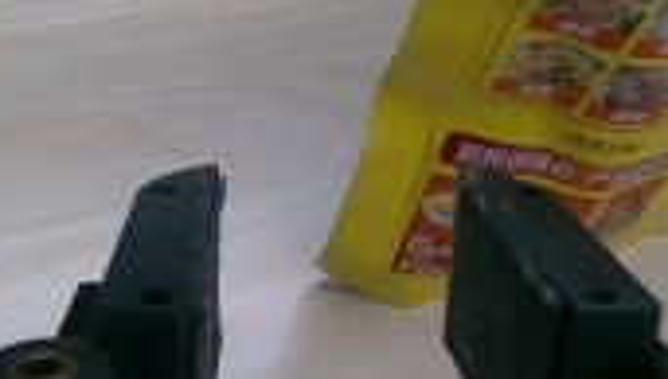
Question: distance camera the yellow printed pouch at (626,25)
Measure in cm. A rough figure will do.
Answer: 13 centimeters

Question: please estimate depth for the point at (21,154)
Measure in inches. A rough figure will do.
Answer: 7 inches

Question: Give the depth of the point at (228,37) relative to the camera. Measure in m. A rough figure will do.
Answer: 0.23 meters

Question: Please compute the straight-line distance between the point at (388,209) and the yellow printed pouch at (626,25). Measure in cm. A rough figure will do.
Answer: 5 centimeters

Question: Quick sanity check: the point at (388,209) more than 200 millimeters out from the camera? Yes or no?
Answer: no

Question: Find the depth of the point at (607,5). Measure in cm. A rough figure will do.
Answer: 13 centimeters

